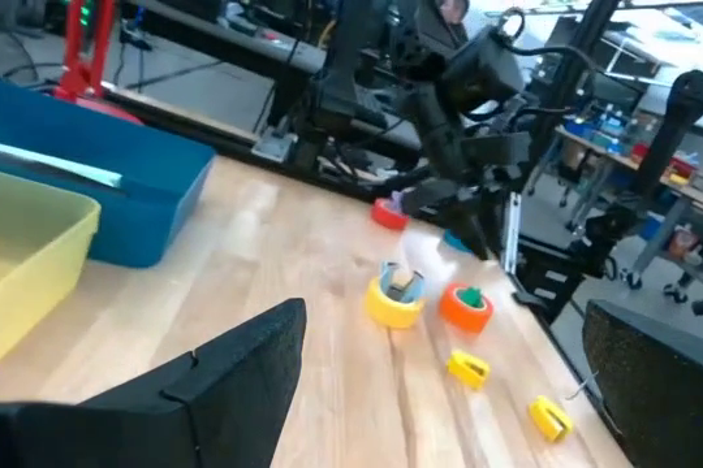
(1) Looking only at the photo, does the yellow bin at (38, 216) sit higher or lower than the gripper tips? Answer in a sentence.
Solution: In the photo, the yellow bin at (38, 216) appears higher than the gripper tips.
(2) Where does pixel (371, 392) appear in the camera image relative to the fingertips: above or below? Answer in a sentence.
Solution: Pixel (371, 392) appears below the fingertips in the camera image.
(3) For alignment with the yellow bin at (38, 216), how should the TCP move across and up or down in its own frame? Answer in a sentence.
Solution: Go 0.281 meters left and 0.035 meters down.
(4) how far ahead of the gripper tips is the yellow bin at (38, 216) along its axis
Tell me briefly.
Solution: About 0.199 meters.
